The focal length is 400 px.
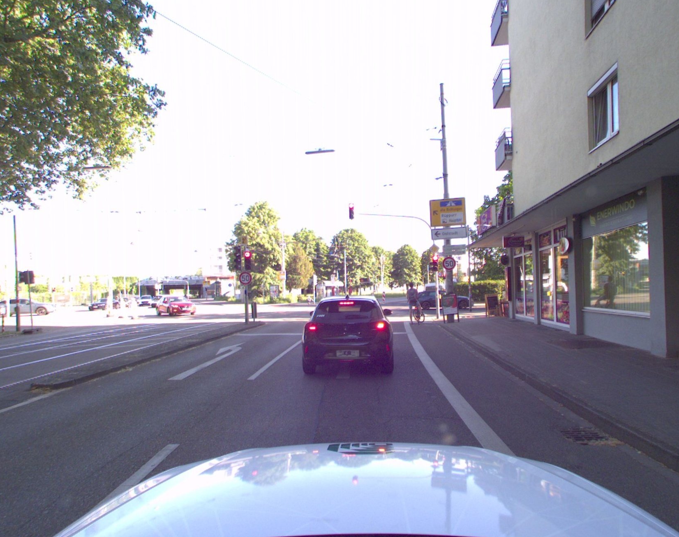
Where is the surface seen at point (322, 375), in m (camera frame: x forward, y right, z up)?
(7.06, -0.30, -1.89)

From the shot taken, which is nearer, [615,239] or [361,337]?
[361,337]

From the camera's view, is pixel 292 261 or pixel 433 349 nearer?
pixel 433 349

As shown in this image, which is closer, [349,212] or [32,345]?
[32,345]

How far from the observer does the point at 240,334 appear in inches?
573

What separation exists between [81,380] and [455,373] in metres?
6.50

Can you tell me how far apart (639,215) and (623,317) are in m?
2.18

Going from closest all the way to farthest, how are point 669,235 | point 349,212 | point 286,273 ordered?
point 669,235
point 349,212
point 286,273

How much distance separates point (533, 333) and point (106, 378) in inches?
402

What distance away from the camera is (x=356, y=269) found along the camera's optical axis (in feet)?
252

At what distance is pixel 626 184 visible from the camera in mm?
7510

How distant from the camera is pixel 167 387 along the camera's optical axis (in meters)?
6.55

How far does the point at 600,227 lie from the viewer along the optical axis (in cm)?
932

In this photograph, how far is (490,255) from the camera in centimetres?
4124

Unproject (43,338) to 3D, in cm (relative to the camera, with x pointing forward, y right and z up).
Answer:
(1597, -1158, -272)

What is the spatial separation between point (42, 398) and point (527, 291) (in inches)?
576

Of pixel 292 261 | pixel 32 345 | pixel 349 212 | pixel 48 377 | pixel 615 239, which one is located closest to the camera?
pixel 48 377

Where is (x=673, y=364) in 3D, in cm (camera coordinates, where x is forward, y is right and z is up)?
(616, 541, -154)

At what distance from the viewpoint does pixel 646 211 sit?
737cm

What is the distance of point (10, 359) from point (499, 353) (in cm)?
1173

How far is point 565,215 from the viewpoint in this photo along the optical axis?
1061 centimetres

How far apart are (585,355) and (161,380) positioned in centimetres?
779

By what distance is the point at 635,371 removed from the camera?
19.3ft
